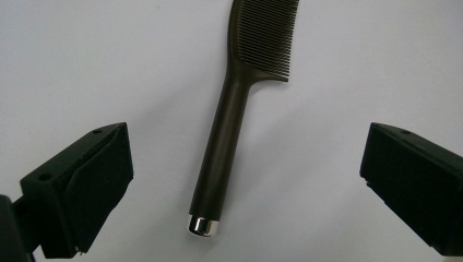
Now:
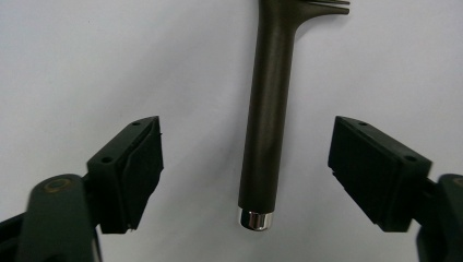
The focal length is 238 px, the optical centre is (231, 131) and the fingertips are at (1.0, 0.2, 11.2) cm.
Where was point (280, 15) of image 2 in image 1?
[240, 73]
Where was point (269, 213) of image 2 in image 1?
[215, 221]
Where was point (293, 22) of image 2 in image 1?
[249, 80]
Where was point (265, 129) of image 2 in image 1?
[220, 149]
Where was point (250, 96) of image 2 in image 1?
[212, 126]
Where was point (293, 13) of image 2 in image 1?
[249, 74]
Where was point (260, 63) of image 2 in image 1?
[222, 103]
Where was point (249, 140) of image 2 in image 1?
[206, 157]
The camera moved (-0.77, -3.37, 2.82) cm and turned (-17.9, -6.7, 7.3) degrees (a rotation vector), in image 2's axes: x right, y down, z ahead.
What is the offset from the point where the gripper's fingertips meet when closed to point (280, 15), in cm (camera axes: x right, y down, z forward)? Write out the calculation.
Same point in image 1: (240, 73)
Lens distortion: small
Corrected for the turn = (240, 73) rotated by (17.9, 6.7, -7.3) degrees = (258, -19)
Shift in y = -19 − 15 = -34 px
Pixels from centre = -19 − 131 = -150 px
Depth = (focal length × move down − pixels from centre × move ahead) / shift = (238 × (-3.37) − (-150) × 2.82) / (-34) = (-802.06 − (-423)) / (-34) = -379.06 / (-34) = 11.1 cm
Right of the camera = (x − centre x) × depth / focal length = (280 − 231) × 11.1 / 238 = 2.3 cm
Down from the camera = (y − centre y) × depth / focal length = (15 − 131) × 11.1 / 238 = -5.4 cm
From the fingertips = (right, down, depth) − fingertips = (2.3, -5.4, 11.1) − (1.0, 0.2, 11.2) = (1.3, -5.6, -0.1) cm
Between the fingers? no
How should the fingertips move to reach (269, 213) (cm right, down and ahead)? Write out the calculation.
Same point in image 1: (215, 221)
Lens distortion: small
Corrected for the turn = (215, 221) rotated by (17.9, 6.7, -7.3) degrees = (249, 142)
Shift in y = 142 − 213 = -71 px
Pixels from centre = 142 − 131 = 11 px
Depth = (focal length × move down − pixels from centre × move ahead) / shift = (238 × (-3.37) − 11 × 2.82) / (-71) = (-802.06 − 31.02) / (-71) = -833.08 / (-71) = 11.7 cm
Right of the camera = (x − centre x) × depth / focal length = (269 − 231) × 11.7 / 238 = 1.9 cm
Down from the camera = (y − centre y) × depth / focal length = (213 − 131) × 11.7 / 238 = 4.0 cm
From the fingertips = (right, down, depth) − fingertips = (1.9, 4.0, 11.7) − (1.0, 0.2, 11.2) = (0.9, 3.8, 0.5) cm
Between the fingers? no
